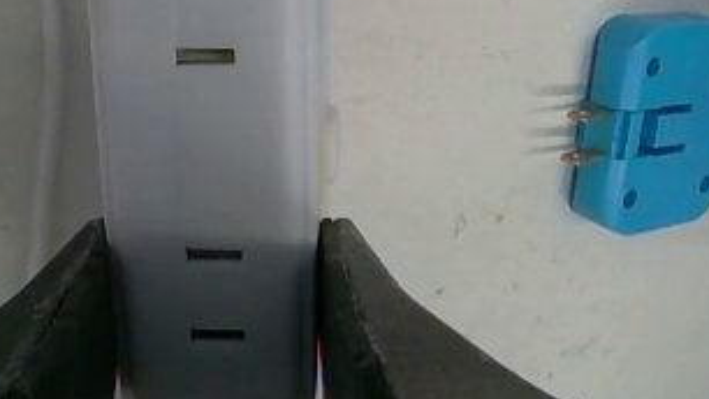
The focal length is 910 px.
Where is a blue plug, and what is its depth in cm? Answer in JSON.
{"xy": [659, 119], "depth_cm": 25.9}
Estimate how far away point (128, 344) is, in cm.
12.8
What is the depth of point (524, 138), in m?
0.256
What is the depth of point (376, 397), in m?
0.080
